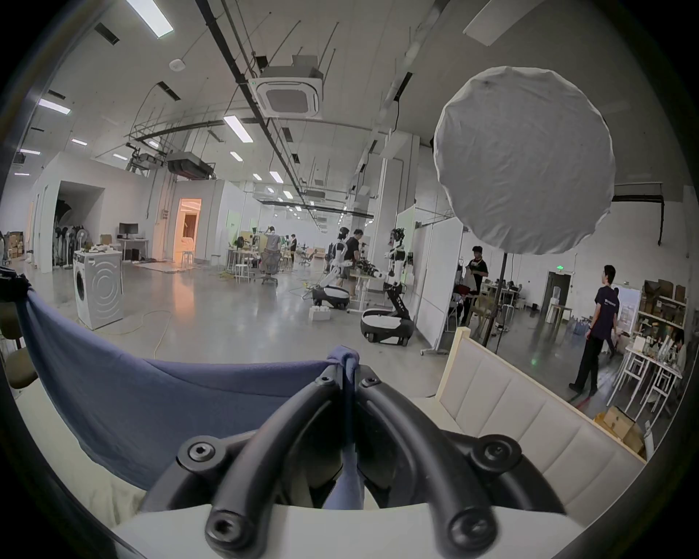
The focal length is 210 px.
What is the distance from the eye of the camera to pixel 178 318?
2167 millimetres

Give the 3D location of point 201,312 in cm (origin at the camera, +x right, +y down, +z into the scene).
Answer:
(-226.9, 49.8, 261.2)

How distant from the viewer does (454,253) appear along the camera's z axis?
2297mm

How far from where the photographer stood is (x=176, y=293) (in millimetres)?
3091

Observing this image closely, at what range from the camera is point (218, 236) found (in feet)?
19.190

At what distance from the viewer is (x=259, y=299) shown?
149.39 inches

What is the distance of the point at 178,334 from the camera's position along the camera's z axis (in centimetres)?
179.5

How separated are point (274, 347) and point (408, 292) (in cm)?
250.5

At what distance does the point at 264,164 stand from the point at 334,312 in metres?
6.170

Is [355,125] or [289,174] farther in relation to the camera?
[289,174]

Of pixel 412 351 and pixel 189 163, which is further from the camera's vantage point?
pixel 189 163

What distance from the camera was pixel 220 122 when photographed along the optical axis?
305.4cm

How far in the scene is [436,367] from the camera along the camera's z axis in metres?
2.106

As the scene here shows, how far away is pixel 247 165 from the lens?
632.7cm

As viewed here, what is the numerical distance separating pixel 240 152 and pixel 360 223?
515.3cm

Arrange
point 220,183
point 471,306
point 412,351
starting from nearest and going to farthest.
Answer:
point 412,351 → point 471,306 → point 220,183

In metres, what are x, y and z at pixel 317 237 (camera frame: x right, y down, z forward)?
(-1.120, -1.466, 6.931)

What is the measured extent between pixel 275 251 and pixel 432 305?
368.0 centimetres

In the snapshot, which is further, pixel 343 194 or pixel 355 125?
pixel 343 194

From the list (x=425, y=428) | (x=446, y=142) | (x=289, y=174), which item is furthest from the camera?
(x=289, y=174)

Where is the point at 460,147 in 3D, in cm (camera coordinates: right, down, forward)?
(41.1, -49.1, 59.4)

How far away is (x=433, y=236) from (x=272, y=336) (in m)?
2.755

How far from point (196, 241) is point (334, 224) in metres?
4.878
